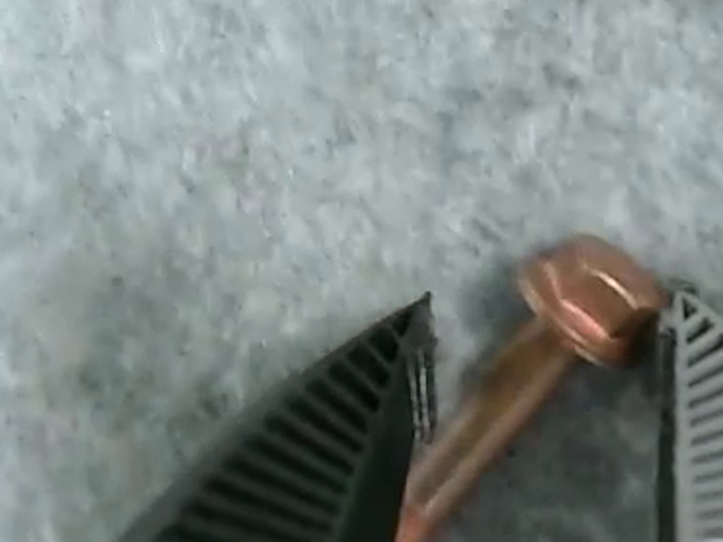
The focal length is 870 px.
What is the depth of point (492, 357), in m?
0.115
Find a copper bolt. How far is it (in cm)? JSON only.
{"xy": [589, 294], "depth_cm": 10.2}
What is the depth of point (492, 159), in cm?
11.5
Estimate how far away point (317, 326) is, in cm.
12.5
